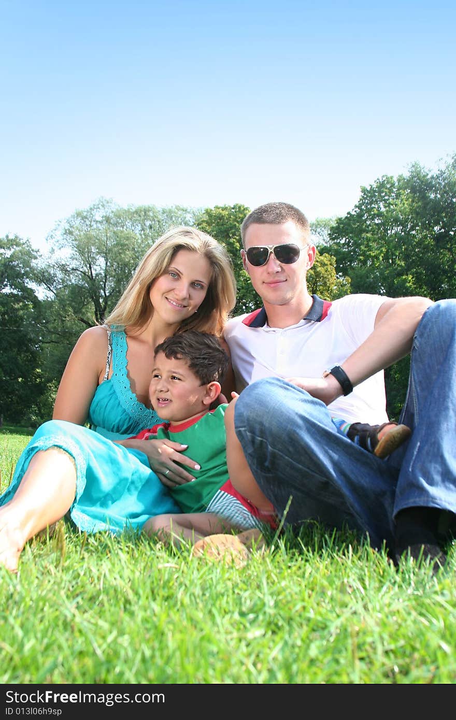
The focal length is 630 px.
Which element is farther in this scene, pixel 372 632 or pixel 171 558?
pixel 171 558

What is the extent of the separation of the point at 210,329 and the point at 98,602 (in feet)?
9.27

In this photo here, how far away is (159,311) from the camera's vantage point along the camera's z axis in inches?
169

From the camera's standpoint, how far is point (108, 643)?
1.56 meters

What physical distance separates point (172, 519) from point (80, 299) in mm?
35449

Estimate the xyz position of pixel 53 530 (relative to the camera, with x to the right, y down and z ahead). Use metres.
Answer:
(-0.77, 0.75, 2.74)

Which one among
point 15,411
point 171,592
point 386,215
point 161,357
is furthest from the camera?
point 15,411

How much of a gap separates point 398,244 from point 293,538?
2822cm

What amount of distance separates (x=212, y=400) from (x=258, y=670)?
237 cm

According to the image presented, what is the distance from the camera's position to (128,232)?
37656 millimetres

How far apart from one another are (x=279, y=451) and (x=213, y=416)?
0.99 meters

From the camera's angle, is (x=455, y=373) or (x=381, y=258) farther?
(x=381, y=258)

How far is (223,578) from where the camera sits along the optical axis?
2.12 meters

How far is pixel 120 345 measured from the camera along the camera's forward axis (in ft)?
14.0

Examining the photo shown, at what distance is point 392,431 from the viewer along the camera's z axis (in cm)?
256

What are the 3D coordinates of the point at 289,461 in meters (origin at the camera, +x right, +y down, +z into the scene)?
(0.27, 0.44, 2.72)

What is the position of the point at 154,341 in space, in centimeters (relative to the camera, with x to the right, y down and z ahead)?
(-51, -13, 438)

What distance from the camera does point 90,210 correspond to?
3941 centimetres

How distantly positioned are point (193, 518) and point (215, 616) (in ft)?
4.58

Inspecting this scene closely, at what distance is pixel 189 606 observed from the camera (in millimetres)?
1817

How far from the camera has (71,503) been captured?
109 inches

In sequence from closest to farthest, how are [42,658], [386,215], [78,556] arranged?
[42,658] → [78,556] → [386,215]

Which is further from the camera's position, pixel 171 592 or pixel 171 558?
pixel 171 558
